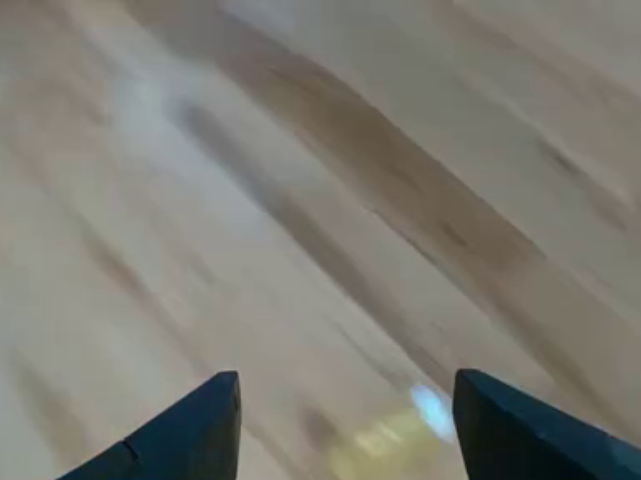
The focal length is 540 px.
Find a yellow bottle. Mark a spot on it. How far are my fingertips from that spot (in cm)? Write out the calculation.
Where the fingertips would meet: at (357, 391), depth: about 10.9 cm
Yellow bottle: at (386, 440), depth: about 29.0 cm
Forward = object depth - fingertip depth = 29.0 - 10.9 = 18.1 cm
Right of the fingertips: about 3.3 cm
Down from the fingertips: about 5.8 cm
Distance = sqrt(forward^2 + right^2 + down^2) = sqrt(18.1^2 + 3.3^2 + 5.8^2) = 19.3 cm
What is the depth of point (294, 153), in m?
0.322
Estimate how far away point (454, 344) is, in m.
0.284
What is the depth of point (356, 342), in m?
0.300
